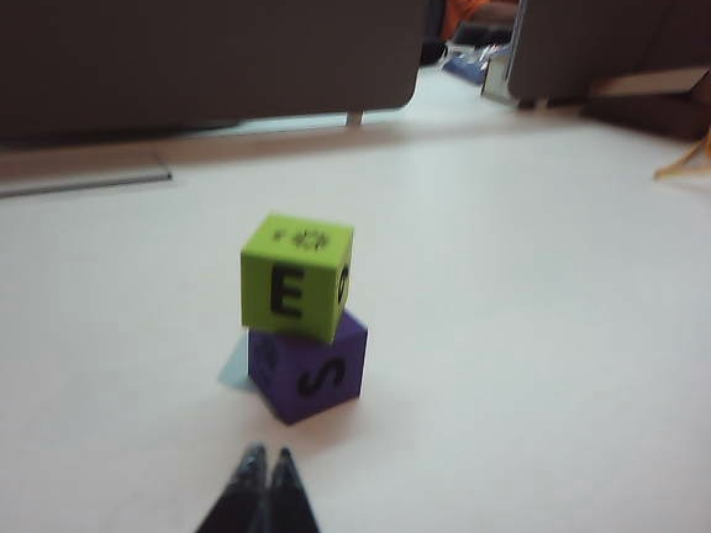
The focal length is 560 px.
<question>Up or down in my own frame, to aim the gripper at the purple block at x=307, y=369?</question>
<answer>It's down in the gripper's frame.</answer>
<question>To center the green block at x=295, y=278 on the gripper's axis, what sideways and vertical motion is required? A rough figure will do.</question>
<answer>It's 1 centimeter left and 7 centimeters down in the gripper's frame.</answer>
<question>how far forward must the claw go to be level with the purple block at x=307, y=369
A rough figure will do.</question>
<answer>About 16 centimeters, forward only.</answer>
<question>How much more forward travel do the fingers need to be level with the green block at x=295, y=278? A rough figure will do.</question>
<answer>Approximately 18 centimeters.</answer>
